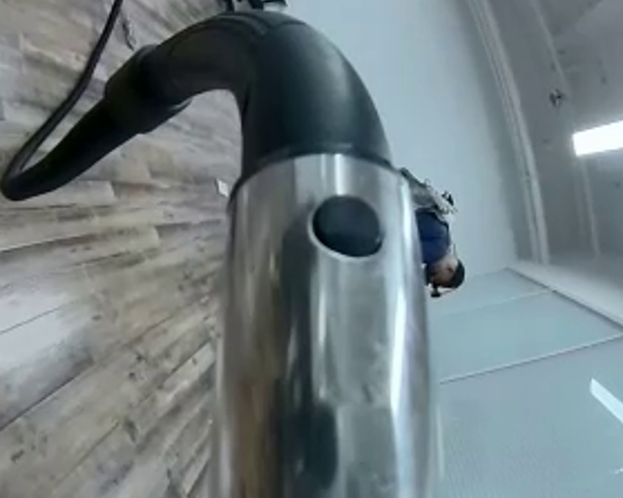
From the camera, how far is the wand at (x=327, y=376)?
2.4 inches
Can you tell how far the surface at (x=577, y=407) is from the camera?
46.4 inches
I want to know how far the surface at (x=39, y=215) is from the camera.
34.2 inches
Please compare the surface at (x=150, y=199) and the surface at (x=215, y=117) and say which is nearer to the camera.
the surface at (x=150, y=199)
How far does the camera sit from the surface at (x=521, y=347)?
73.9 inches
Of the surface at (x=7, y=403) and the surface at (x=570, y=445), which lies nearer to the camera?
the surface at (x=7, y=403)
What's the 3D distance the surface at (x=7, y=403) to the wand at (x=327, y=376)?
36.3 inches
